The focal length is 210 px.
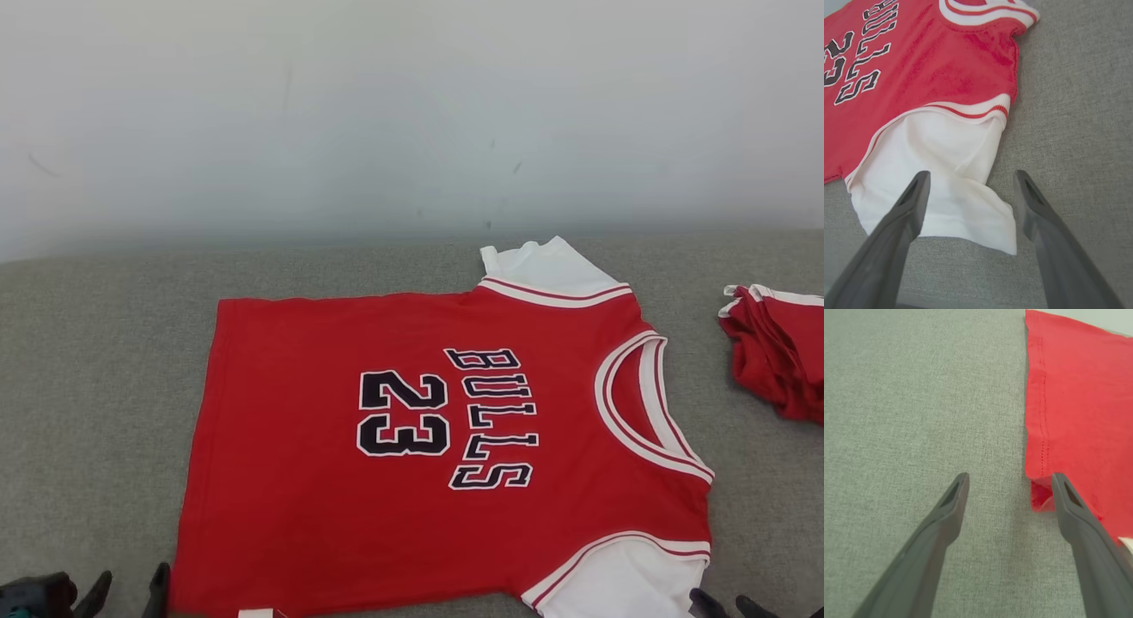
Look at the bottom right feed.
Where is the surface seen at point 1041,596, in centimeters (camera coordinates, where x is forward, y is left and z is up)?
(11.6, -3.5, -7.5)

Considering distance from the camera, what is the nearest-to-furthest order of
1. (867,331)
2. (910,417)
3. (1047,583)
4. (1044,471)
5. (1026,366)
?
(1047,583)
(1044,471)
(910,417)
(1026,366)
(867,331)

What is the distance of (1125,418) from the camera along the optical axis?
17.2 centimetres

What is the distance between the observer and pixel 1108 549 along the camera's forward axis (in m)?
0.061

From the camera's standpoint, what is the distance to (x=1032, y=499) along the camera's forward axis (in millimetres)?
136

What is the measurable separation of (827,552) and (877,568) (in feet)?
0.094

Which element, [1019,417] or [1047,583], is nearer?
[1047,583]

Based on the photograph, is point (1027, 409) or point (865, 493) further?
point (1027, 409)

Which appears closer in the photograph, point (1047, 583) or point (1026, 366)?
point (1047, 583)

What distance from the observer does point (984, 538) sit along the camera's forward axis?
12.8cm

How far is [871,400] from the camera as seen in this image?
6.70 inches

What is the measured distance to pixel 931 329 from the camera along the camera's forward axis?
0.231 metres

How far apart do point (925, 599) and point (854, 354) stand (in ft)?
0.720

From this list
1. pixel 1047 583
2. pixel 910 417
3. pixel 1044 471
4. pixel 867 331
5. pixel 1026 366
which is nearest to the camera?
pixel 1047 583

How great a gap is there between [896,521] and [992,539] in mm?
57

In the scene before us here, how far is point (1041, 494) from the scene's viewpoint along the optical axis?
0.134 m

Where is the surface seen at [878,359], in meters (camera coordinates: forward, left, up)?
(0.198, 0.090, 0.094)

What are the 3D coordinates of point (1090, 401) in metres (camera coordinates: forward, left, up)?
(0.182, -0.104, 0.058)

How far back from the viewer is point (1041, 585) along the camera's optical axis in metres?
0.118

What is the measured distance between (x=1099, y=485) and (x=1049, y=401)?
8.2cm

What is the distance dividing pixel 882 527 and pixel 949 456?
5.8 centimetres

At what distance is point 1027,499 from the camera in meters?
0.137

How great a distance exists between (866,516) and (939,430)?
7.1 centimetres
